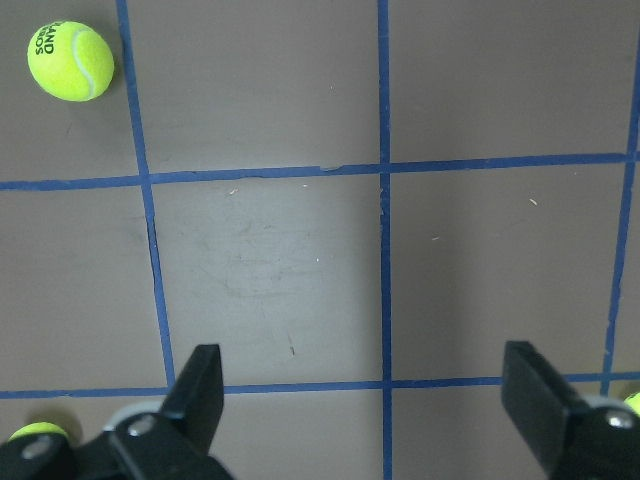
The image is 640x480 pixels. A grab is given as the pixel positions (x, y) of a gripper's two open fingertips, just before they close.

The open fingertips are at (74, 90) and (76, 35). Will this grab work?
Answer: No

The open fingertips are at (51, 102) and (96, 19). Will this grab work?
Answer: Yes

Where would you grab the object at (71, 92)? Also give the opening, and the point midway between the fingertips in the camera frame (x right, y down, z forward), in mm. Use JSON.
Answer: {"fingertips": [[70, 113], [80, 10]], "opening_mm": 87, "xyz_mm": [-222, -154, 409]}

